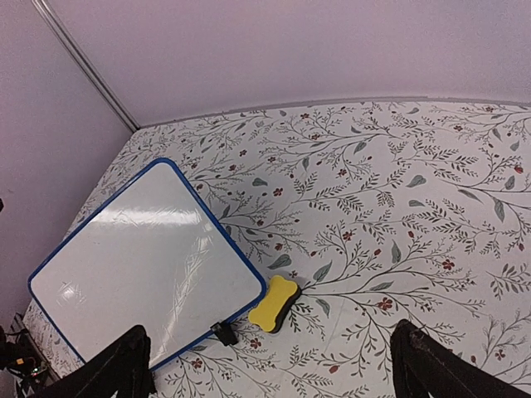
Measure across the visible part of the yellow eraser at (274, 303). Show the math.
Real size ≈ 3.2 cm
Opposite edges: (264, 297), (287, 311)
Size in pixels = sqrt((287 - 264)^2 + (311 - 297)^2) = 27 px
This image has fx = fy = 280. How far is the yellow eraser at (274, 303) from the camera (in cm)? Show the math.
Depth = focal length * real size / size in pixels = 280 * 3.2 / 27 = 33.2 cm
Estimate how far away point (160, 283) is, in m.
0.32
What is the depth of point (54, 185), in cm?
67.1
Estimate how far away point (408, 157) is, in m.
0.40
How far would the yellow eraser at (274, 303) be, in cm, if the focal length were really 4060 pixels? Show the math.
Depth = focal length * real size / size in pixels = 4060 * 3.2 / 27 = 481.2 cm
